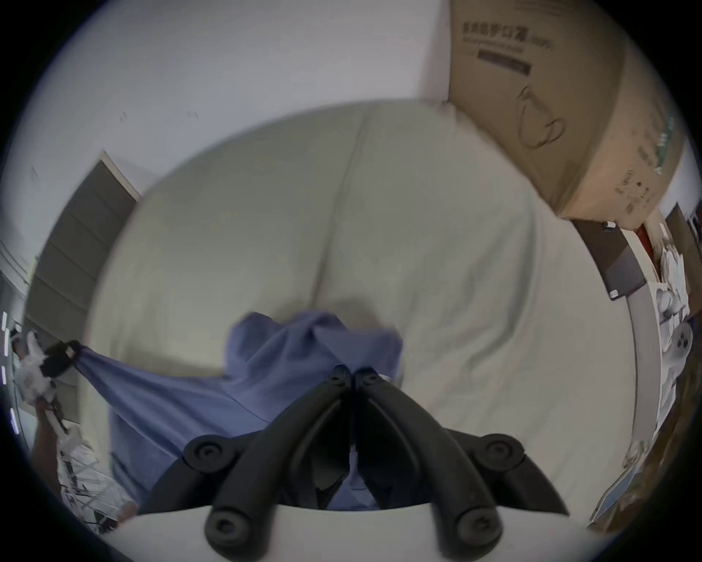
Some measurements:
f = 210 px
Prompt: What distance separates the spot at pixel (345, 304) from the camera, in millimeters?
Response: 212 mm.

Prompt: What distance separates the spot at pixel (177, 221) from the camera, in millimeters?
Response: 350 mm.

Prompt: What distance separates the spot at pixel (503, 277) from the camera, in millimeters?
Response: 200 mm.

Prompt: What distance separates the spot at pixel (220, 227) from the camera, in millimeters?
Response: 301 mm.

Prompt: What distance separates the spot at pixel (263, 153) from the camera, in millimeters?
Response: 405 mm.

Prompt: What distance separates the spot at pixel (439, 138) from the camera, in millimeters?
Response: 345 mm.

